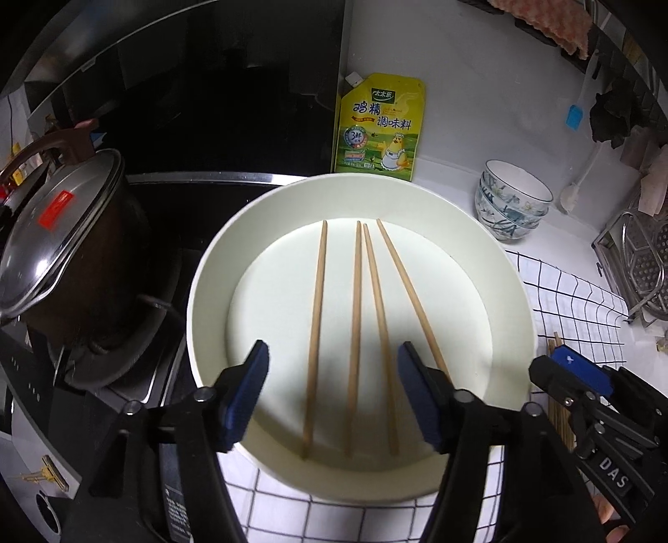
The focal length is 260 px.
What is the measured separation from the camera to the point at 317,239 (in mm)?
274

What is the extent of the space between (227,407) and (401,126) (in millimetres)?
393

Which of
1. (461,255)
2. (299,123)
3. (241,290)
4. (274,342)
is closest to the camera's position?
(274,342)

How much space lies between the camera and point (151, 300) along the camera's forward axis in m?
0.183

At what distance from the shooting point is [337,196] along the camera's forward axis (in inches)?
10.58

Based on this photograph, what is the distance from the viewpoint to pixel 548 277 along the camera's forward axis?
288 mm

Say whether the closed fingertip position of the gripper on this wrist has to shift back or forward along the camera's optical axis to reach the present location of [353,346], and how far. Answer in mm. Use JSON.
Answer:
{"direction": "forward", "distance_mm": 83}

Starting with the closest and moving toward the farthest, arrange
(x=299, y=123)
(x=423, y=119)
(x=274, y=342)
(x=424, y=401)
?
(x=424, y=401) → (x=274, y=342) → (x=299, y=123) → (x=423, y=119)

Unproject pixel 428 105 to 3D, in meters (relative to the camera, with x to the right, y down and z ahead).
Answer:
(0.143, -0.265, 0.301)

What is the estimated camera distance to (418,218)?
10.92 inches

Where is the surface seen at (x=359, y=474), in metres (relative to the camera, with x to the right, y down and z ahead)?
(0.019, 0.144, 0.150)

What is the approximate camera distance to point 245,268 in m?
0.243

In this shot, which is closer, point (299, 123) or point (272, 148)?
point (299, 123)

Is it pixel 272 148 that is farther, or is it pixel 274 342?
pixel 272 148

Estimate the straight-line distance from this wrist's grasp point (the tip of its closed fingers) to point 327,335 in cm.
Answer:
8.8

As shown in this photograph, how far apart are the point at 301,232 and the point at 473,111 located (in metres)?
0.327

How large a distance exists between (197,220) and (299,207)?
0.535 ft

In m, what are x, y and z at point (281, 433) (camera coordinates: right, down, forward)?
(-0.040, 0.117, 0.168)

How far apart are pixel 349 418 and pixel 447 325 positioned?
0.129 m

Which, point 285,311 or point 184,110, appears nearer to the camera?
point 285,311

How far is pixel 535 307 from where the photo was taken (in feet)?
0.909

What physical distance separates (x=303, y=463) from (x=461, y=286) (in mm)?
231

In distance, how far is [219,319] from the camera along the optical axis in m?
0.204

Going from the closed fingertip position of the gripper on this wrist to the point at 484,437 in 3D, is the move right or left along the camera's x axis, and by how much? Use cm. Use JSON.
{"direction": "right", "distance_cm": 4.3}

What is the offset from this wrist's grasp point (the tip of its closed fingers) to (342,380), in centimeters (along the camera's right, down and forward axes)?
(0.7, 4.6, 6.6)

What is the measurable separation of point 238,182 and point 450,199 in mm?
347

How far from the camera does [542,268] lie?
0.289m
